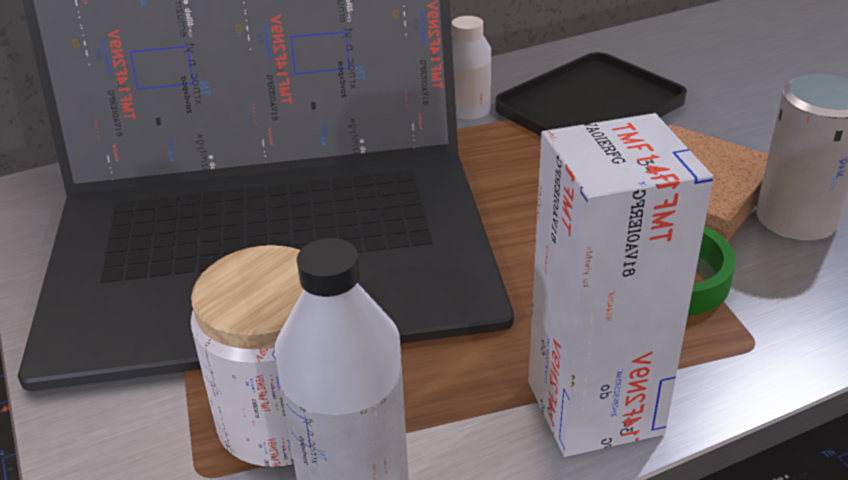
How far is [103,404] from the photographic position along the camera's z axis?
64.1 cm

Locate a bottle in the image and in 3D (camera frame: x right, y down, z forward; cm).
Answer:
(341, 373), at (-4.1, 6.6, 46.3)

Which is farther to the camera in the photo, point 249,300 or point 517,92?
point 517,92

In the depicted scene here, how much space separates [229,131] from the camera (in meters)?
0.83

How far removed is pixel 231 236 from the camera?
76.9 centimetres

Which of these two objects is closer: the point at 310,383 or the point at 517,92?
the point at 310,383

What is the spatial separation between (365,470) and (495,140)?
0.47m

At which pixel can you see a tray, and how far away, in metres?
[589, 94], 0.964 metres

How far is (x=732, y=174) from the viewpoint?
79.8cm

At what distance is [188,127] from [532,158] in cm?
31.6

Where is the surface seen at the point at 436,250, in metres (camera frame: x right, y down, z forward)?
(0.010, 0.008, 0.747)

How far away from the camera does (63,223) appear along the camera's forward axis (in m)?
0.79

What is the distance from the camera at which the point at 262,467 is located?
59.3 centimetres

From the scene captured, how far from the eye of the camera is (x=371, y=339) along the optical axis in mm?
468

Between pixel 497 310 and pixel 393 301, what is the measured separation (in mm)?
78

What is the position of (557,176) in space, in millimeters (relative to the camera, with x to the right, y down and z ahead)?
(73, -35, 510)

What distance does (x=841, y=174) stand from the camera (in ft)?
2.36

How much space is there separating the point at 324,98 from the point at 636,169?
406mm

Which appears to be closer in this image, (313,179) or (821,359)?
(821,359)
